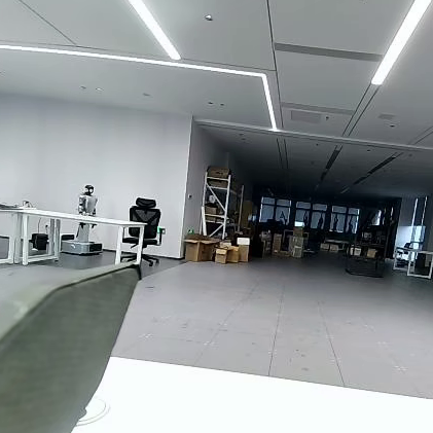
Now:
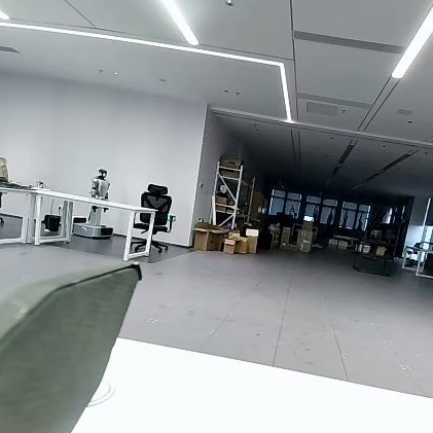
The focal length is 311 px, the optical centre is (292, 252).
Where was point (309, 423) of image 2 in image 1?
[296, 427]
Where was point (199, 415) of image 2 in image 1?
[191, 426]
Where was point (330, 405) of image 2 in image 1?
[317, 409]
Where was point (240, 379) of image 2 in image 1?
[230, 389]
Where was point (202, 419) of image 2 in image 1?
[194, 429]
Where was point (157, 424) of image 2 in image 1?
out of view
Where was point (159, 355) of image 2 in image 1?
[152, 371]
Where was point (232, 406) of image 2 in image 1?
[224, 416]
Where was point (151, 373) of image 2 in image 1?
[145, 389]
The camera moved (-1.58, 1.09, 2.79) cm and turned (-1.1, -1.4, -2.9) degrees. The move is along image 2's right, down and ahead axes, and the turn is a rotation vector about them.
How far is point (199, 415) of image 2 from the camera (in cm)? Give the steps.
Same point in image 1: (191, 426)
Lens distortion: small
Corrected for the turn = (191, 426) rotated by (1.1, 1.4, 2.9) degrees = (192, 412)
Shift in x = 192 - 199 = -7 px, too small to triangulate
Depth by eye ≈ 35.4 cm
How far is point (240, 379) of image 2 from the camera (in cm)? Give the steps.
Same point in image 1: (230, 389)
Lens distortion: small
Corrected for the turn = (230, 389) rotated by (1.1, 1.4, 2.9) degrees = (232, 378)
Shift in x = 232 - 240 = -8 px, too small to triangulate
Depth by eye ≈ 43.2 cm
